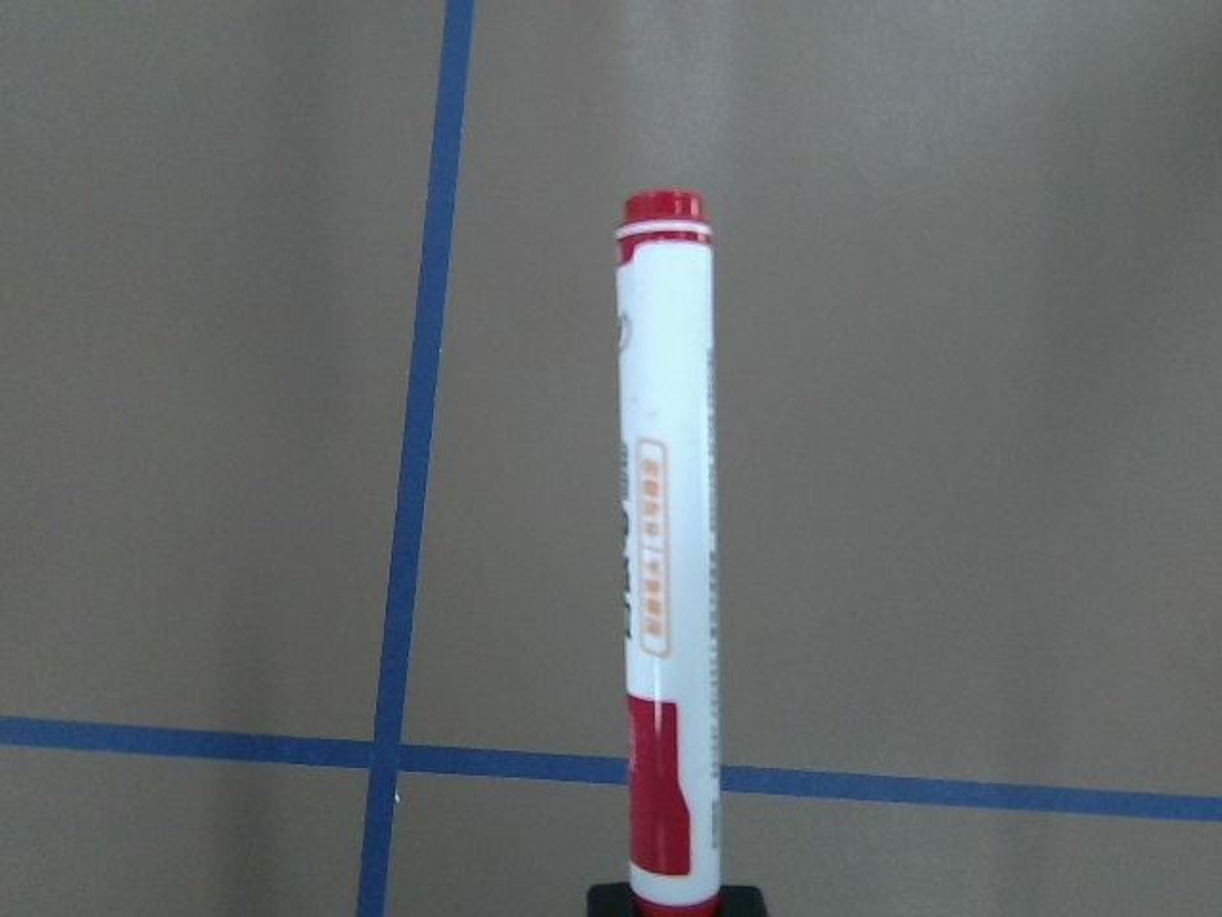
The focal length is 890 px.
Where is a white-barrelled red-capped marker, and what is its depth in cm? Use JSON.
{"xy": [659, 593], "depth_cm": 12.6}
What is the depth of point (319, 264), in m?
0.318
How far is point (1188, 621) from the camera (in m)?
0.354
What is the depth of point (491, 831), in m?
0.329
